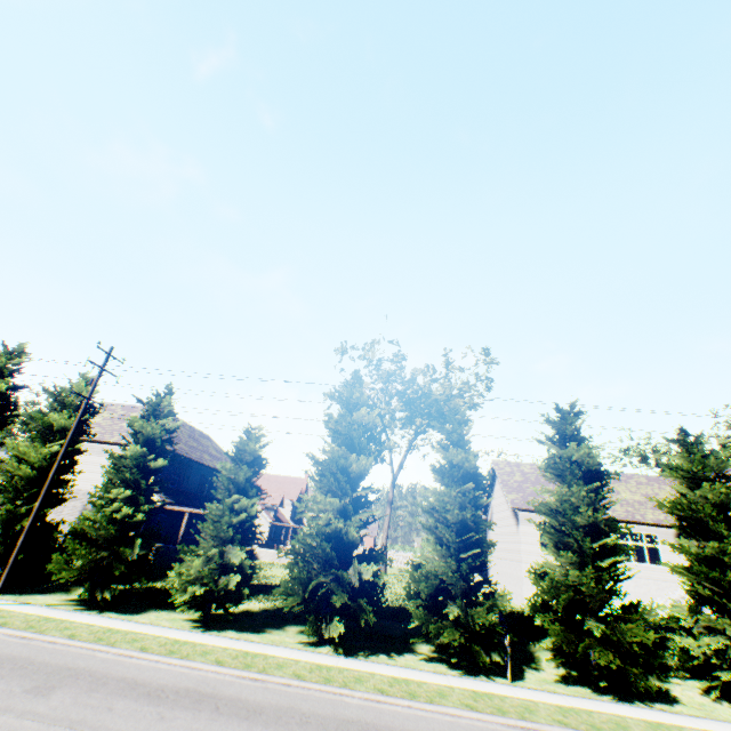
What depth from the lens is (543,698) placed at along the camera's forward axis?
12445mm

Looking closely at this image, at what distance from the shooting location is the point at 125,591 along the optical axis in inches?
751

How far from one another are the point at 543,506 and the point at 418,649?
8815mm

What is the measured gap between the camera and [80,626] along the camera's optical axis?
1359 centimetres

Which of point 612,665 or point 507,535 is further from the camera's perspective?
point 507,535

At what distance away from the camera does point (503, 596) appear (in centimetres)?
1522

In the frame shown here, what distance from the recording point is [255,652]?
43.3ft

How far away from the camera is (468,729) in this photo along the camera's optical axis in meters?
9.88

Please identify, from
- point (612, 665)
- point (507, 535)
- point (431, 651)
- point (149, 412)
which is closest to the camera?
point (612, 665)

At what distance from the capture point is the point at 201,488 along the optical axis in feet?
106

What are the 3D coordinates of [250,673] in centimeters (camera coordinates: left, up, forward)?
(358, -959, 1139)

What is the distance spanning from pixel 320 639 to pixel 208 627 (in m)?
4.89

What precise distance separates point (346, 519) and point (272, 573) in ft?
43.4

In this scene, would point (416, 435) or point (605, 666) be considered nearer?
point (605, 666)

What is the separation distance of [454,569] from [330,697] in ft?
22.2

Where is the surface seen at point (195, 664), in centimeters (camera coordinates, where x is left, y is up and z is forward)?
(538, -947, 1159)

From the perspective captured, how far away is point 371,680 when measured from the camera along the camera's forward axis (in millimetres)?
12078

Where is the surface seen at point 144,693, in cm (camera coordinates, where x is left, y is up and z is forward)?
(574, -853, 949)

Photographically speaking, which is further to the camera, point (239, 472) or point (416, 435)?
point (416, 435)

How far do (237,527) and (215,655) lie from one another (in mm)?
5815

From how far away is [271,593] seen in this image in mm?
21766

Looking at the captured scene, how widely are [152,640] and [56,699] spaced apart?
192 inches

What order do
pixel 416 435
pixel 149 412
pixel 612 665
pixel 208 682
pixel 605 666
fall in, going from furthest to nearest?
1. pixel 416 435
2. pixel 149 412
3. pixel 605 666
4. pixel 612 665
5. pixel 208 682
